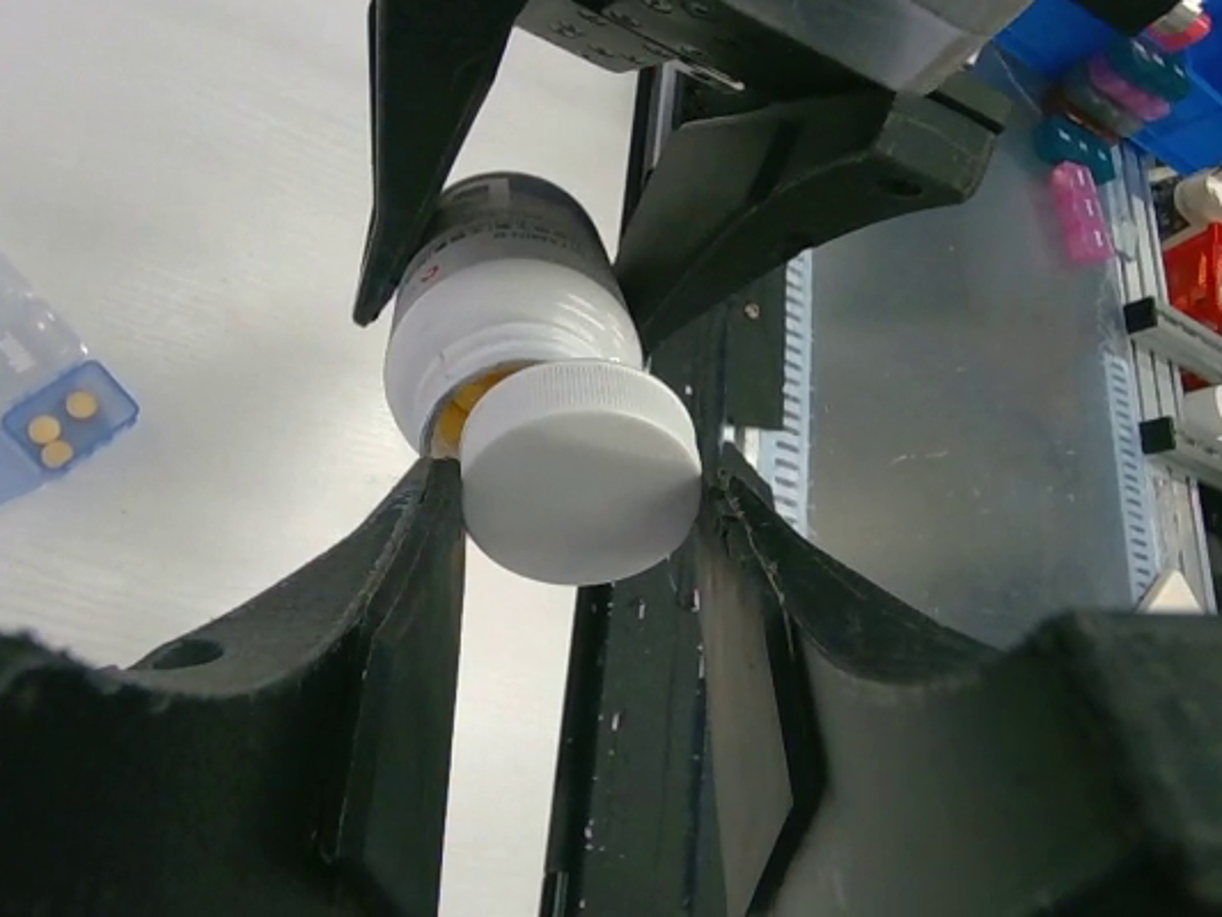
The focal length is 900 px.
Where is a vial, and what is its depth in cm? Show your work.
Pixel: (530, 287)
Edges: (413, 446), (636, 333)
Span in pixels = √((636 - 413)² + (446 - 333)²) = 250 px
Real span ≈ 4.7 cm
Distance = focal length × real span / span in pixels = 900 × 4.7 / 250 = 16.9 cm
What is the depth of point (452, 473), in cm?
13.4
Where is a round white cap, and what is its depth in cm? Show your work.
Pixel: (581, 459)
Edges: (461, 472), (700, 472)
Span in pixels = 700 - 461 = 239 px
Real span ≈ 3.6 cm
Distance = focal length × real span / span in pixels = 900 × 3.6 / 239 = 13.6 cm
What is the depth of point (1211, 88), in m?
0.84
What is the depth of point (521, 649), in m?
0.41
